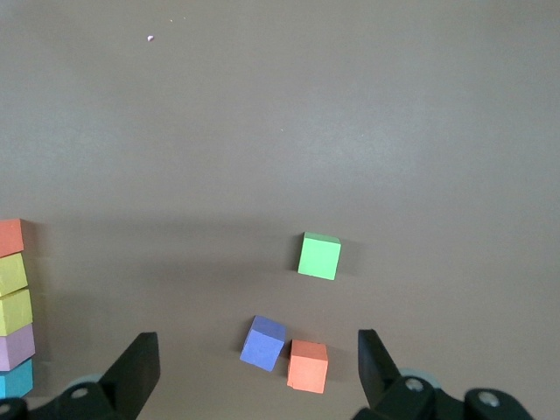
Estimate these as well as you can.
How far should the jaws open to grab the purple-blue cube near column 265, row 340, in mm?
About 58 millimeters
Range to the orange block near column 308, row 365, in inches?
About 22.3 inches
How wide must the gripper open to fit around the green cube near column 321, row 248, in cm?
About 5.9 centimeters
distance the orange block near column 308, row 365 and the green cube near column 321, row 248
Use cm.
About 20.0 centimeters
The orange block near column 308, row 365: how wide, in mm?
About 64 millimeters
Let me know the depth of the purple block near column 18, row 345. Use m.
About 0.599 meters
